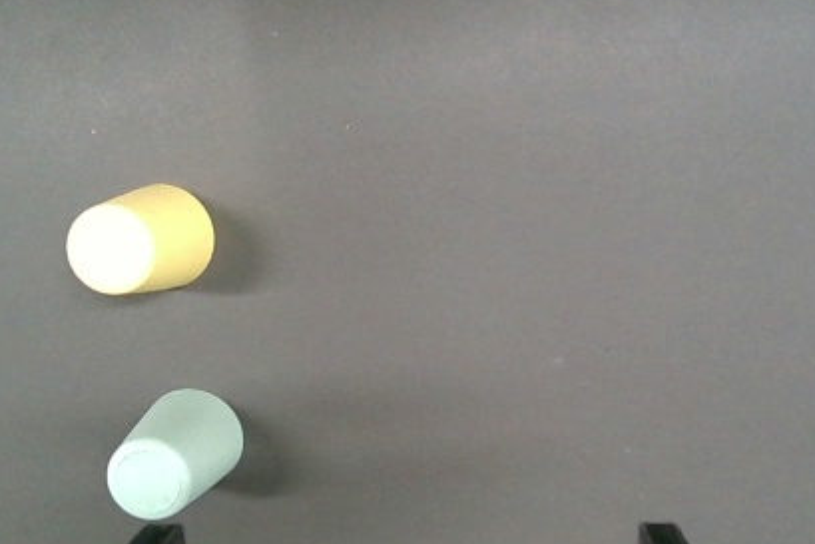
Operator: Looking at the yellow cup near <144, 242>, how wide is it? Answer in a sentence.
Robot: A grasp on the yellow cup near <144, 242> requires a jaw opening of about 64 millimetres.
